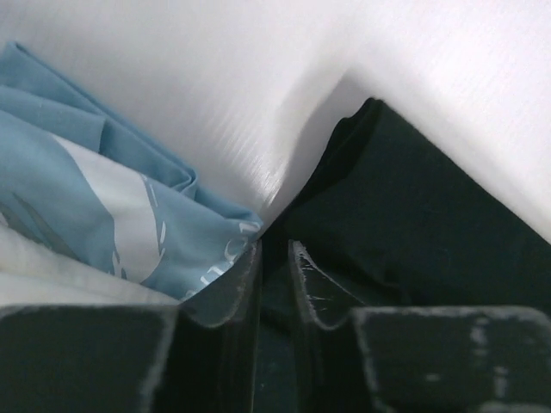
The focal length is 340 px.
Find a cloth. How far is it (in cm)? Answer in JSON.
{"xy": [92, 189], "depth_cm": 11.6}
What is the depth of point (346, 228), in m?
0.18
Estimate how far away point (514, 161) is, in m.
0.19
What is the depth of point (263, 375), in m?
0.20
